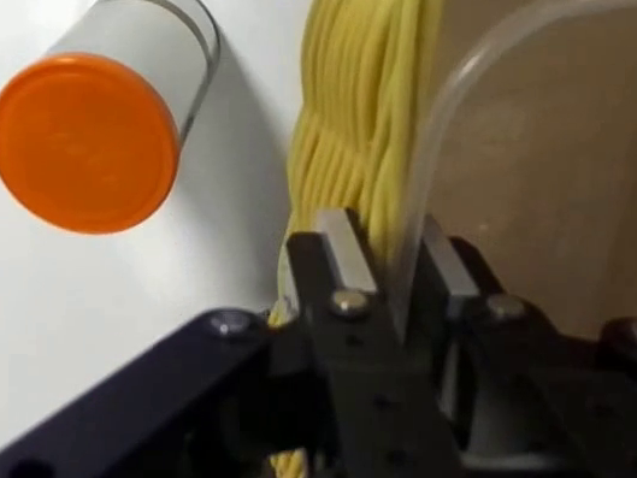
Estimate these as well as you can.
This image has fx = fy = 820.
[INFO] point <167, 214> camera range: 48 cm.
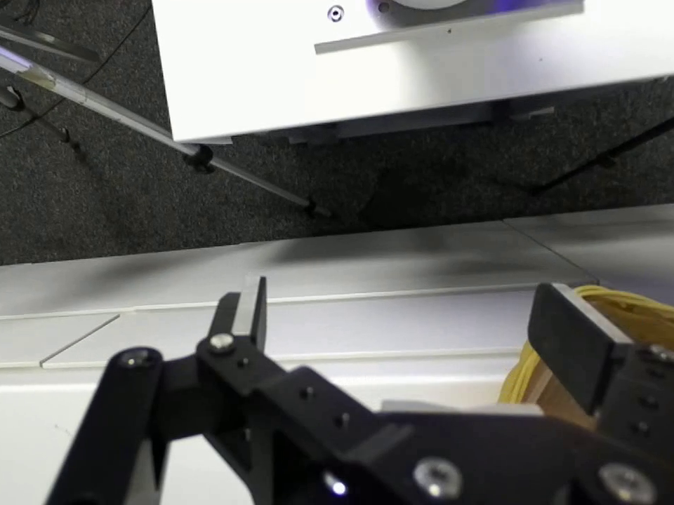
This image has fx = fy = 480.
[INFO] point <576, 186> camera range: 120 cm.
